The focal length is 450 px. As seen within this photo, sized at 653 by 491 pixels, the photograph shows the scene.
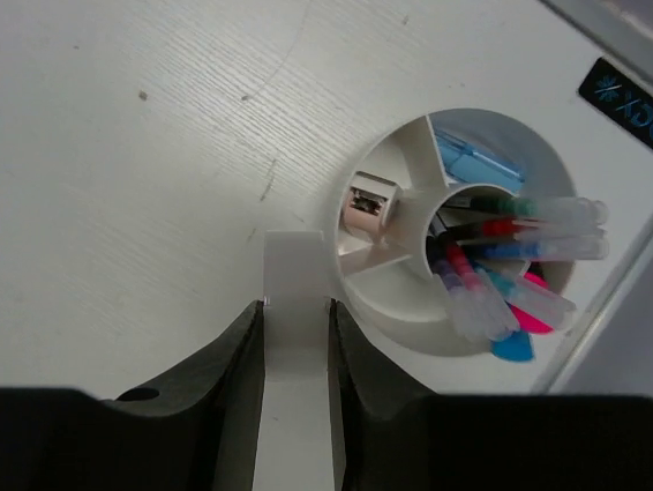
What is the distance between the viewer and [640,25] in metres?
0.37

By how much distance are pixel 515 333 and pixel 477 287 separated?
1.97 inches

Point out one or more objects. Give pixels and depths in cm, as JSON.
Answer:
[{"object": "dish", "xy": [391, 312], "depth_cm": 34.2}]

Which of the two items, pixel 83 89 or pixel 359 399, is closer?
pixel 359 399

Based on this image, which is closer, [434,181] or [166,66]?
[434,181]

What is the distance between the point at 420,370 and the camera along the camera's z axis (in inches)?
14.68

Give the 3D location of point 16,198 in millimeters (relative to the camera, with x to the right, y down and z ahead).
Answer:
(-229, -35, 328)

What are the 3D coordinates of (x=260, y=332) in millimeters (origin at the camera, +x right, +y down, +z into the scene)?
(-18, 24, 125)

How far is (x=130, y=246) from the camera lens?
33.9 cm

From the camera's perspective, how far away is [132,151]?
13.05 inches

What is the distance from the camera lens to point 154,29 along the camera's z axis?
12.70 inches

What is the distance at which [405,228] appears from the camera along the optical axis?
272 millimetres

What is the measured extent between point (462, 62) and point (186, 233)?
9.65 inches

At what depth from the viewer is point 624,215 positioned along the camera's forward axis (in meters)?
0.37

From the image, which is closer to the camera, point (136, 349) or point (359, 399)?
point (359, 399)

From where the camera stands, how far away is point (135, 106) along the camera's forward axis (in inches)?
12.90

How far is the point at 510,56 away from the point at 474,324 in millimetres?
237

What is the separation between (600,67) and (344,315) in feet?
1.14
